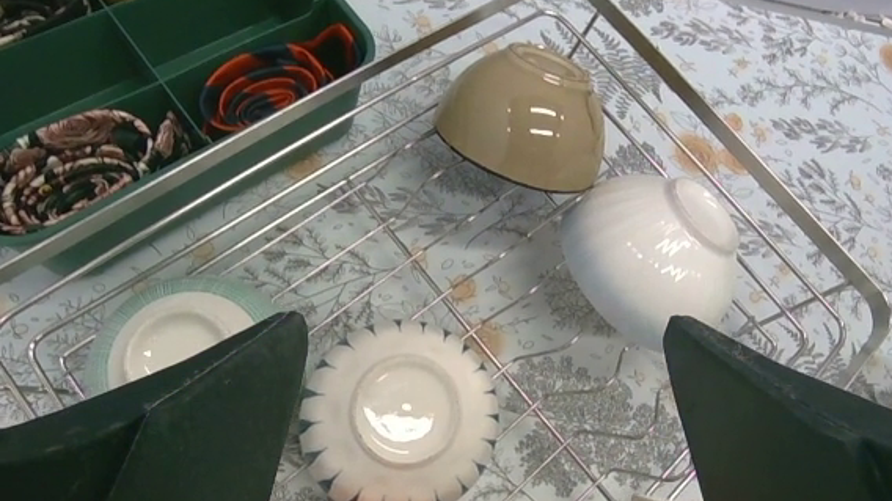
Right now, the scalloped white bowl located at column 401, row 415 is 0.176 meters from the gripper tips.
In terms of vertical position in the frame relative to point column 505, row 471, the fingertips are further up.
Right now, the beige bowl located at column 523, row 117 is 0.224 meters from the gripper tips.
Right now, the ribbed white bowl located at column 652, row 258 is 0.210 meters from the gripper tips.
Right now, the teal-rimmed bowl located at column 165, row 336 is 0.219 meters from the gripper tips.
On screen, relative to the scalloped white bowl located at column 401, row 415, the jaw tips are higher.
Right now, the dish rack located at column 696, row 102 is 0.300 meters from the gripper tips.
